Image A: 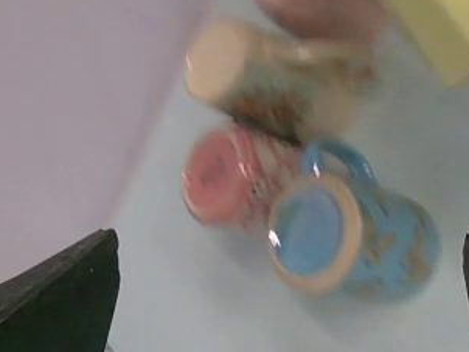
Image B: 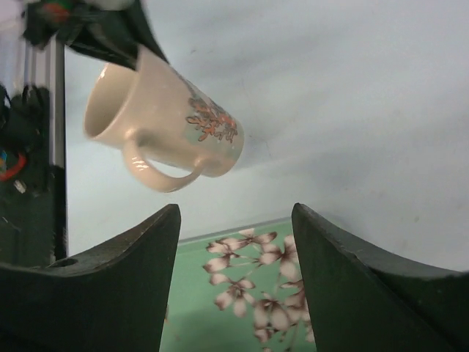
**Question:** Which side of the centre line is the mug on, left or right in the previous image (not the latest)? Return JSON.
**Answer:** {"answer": "right"}

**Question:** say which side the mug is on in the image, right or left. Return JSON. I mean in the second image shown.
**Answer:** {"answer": "left"}

